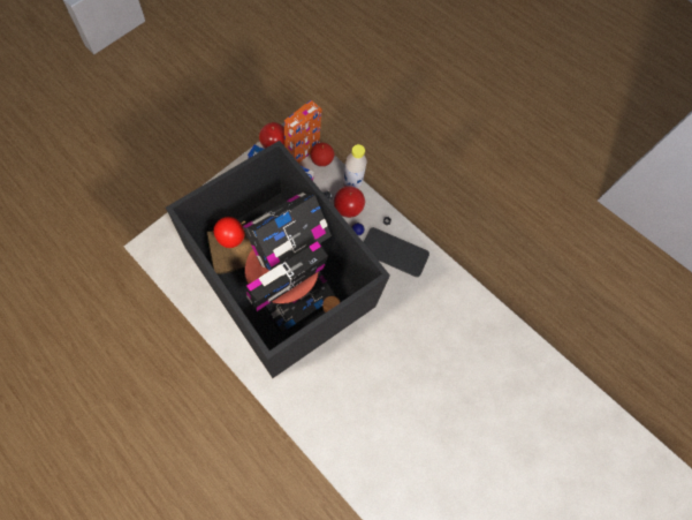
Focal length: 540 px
The vector from the bottle @ <355, 167> to the box @ <303, 130> has a length of 0.16 m.
The distance separating the phone @ <396, 251> and point <188, 223> is roughly 0.52 m.
Seen from the camera, point <547, 247> lies at a depth of 2.15 m.
The bottle @ <355, 167> lies at roughly 1.32 m from the camera.
The camera is separated from the box @ <303, 130> by 1.33 m.
The camera is separated from the phone @ <396, 251> by 1.36 m.
From the lens, point <188, 223> is about 1.22 m away.
